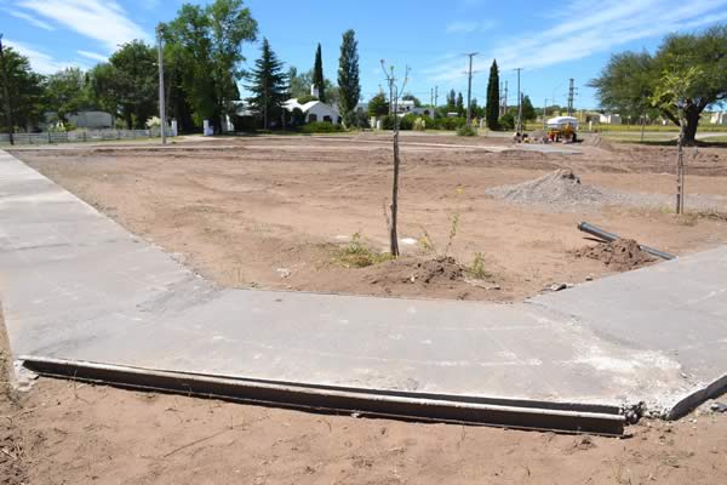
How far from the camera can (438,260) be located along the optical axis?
6.98 meters

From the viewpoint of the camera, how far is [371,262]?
7594 mm

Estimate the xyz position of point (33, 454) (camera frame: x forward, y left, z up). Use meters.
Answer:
(3.38, 2.00, -1.28)

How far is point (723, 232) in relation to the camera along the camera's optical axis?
10891 millimetres

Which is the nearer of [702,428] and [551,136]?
[702,428]

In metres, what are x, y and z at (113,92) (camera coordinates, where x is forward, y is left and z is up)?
(68.00, 30.58, 18.29)

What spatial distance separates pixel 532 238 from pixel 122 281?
287 inches

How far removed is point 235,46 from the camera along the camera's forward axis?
215ft

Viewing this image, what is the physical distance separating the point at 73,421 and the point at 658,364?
4.26 m

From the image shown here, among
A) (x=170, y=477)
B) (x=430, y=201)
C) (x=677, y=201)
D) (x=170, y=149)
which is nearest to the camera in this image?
(x=170, y=477)

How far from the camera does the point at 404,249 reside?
29.9ft

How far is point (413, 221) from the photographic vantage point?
12.2 meters

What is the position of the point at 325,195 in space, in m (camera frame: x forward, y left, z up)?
(16.72, 1.15, 1.40)

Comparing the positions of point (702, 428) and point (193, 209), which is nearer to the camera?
point (702, 428)

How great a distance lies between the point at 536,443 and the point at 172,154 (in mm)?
31454

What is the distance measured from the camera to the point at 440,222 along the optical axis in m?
12.2

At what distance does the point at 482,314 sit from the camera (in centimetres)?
533

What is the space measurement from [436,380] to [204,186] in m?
16.2

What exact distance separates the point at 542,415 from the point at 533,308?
2055mm

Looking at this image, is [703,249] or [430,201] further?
[430,201]

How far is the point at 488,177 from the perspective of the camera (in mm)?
20594

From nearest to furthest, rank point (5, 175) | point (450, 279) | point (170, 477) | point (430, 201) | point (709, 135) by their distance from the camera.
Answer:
1. point (170, 477)
2. point (450, 279)
3. point (430, 201)
4. point (5, 175)
5. point (709, 135)

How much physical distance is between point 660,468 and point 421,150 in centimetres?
3186
